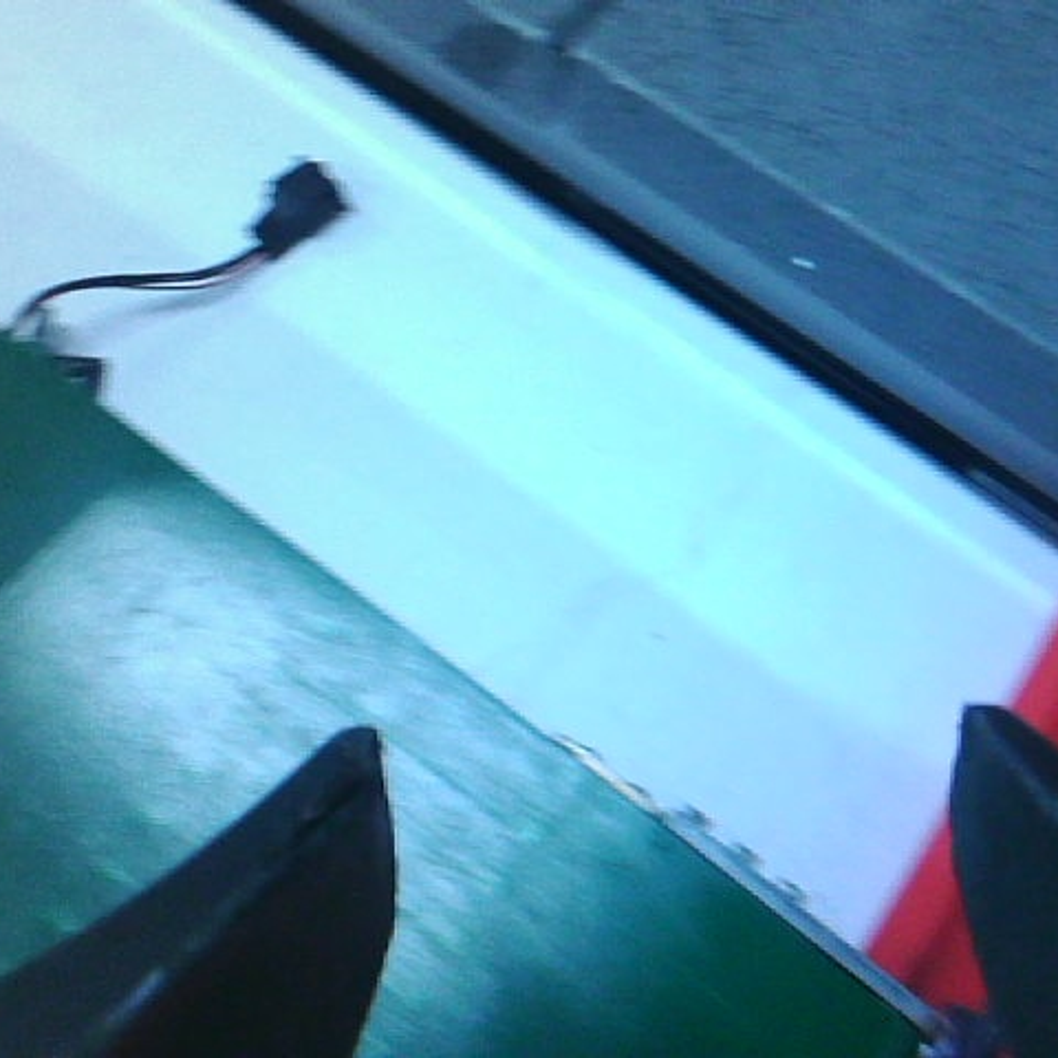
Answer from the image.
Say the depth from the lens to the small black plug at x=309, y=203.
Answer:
The camera sees the small black plug at x=309, y=203 at a depth of 40.0 cm.
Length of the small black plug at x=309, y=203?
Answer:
The true length of the small black plug at x=309, y=203, not its pixel size, is 3.4 cm.
